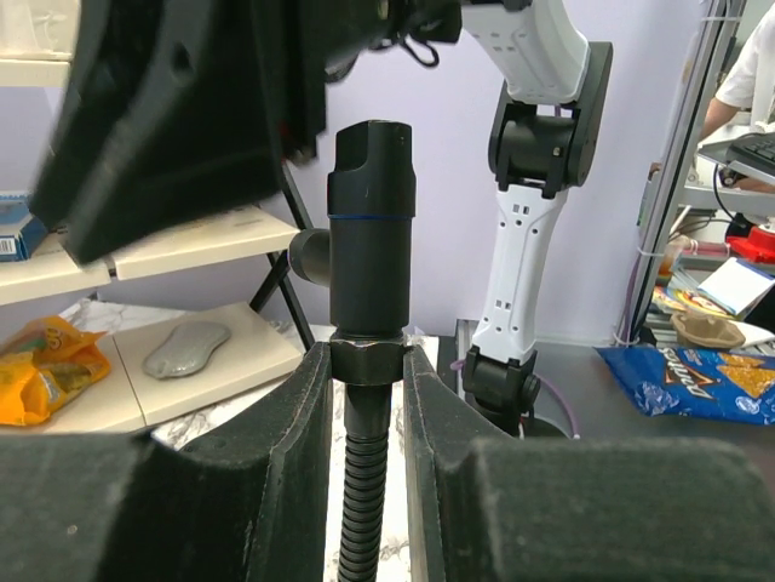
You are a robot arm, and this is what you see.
At full length, the black cylindrical fitting at pixel (372,184) measures close to 58 millimetres.
The black cylindrical fitting at pixel (372,184) sits 124 millimetres from the camera.
The physical width of the black cylindrical fitting at pixel (372,184) comes out to 22 millimetres.
In camera coordinates, the black ribbed hose at pixel (367,406) has a depth of 140 millimetres.
